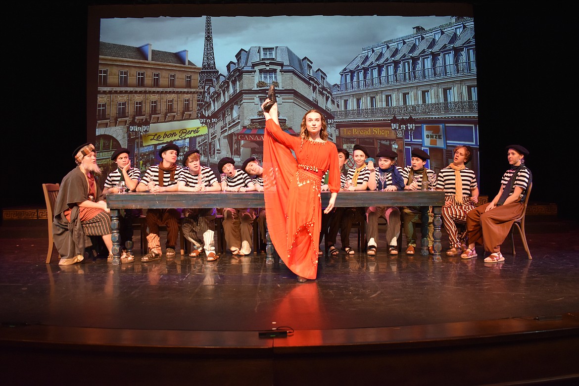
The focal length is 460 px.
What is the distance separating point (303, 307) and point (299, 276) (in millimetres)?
726

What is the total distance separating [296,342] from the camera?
2.54 m

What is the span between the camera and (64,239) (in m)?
4.85

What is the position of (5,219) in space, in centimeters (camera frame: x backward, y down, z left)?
(-711, 41, 436)

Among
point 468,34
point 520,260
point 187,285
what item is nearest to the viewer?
point 187,285

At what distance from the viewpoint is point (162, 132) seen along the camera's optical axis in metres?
8.30

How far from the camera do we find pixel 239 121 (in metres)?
8.36

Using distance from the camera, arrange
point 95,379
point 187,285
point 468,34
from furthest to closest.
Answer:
point 468,34 > point 187,285 > point 95,379

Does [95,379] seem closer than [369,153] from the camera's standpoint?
Yes

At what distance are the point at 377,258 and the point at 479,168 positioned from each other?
4103 mm

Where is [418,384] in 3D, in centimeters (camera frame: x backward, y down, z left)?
(-256, 106, -71)

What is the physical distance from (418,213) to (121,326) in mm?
3432

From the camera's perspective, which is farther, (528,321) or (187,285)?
(187,285)

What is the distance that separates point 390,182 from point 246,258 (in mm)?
1848

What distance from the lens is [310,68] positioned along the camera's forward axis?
809 centimetres

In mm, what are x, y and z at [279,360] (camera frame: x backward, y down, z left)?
(-2514, 906, 52)

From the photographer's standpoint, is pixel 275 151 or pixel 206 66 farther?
pixel 206 66

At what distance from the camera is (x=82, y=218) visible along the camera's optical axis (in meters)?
4.87

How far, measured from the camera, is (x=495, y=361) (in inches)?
105

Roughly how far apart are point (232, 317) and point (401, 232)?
284cm

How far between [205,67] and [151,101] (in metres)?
1.14

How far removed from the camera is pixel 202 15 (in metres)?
7.81

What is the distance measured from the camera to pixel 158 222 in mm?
5086
